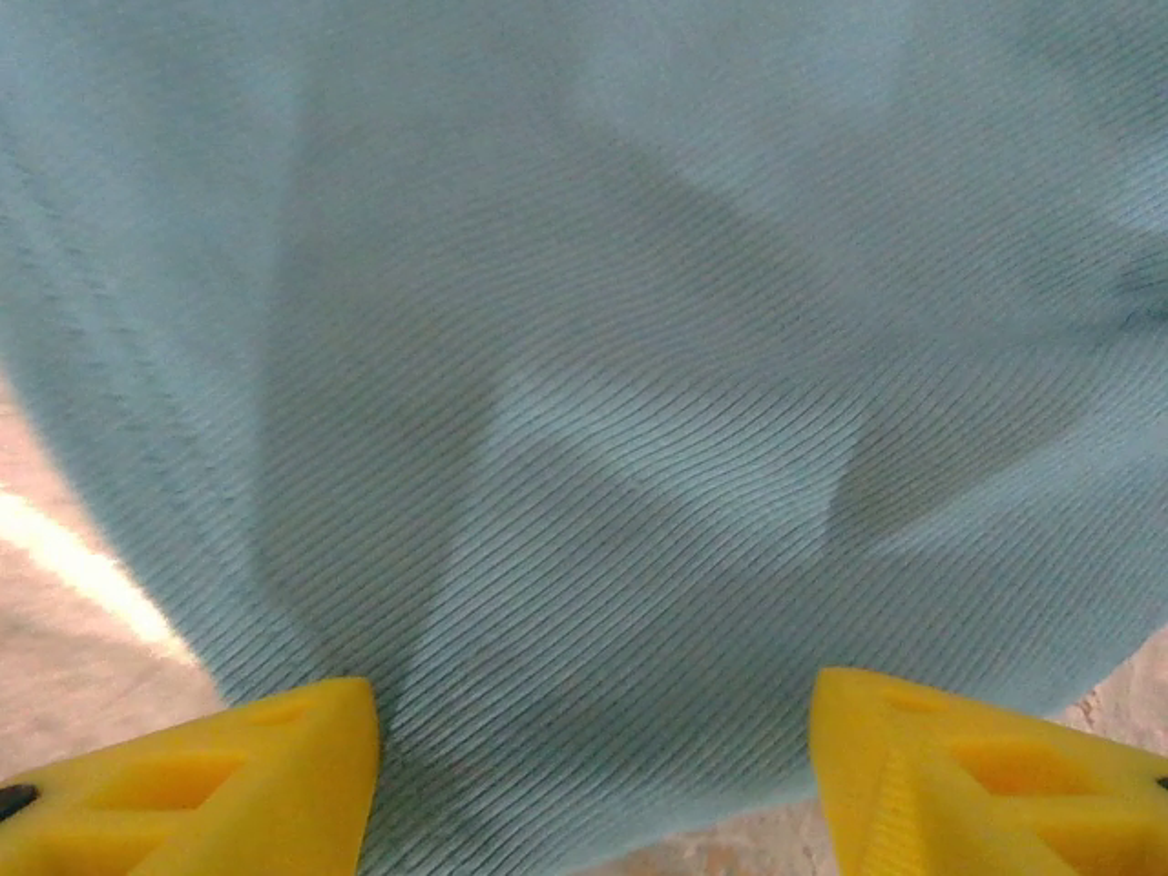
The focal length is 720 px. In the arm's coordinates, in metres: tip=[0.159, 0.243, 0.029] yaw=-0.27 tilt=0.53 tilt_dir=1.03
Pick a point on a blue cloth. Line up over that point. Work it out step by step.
Blue cloth: pixel (603, 365)
Where the gripper would land: (585, 690)
Gap right in the picture ≈ 0.005 m
Gap up in the picture ≈ 0.047 m
Picture right, in the arm's axes = (cos(yaw), sin(yaw)) = (cos(-0.27), sin(-0.27)) = (0.964, -0.267)
Picture up, in the arm's axes = (-sin(yaw), cos(yaw)) = (0.267, 0.964)
Move = gap right * picture right + gap up * picture up = 0.005 * (0.964, -0.267) + 0.047 * (0.267, 0.964) = (0.017, 0.044) m
Target = tip + move = (0.159, 0.243) + (0.017, 0.044) = (0.176, 0.287) m
Distance to move = sqrt(0.017^2 + 0.044^2) = 0.047 m
Already lined up (within 0.02 m)? 0.047 >= 0.02, so no
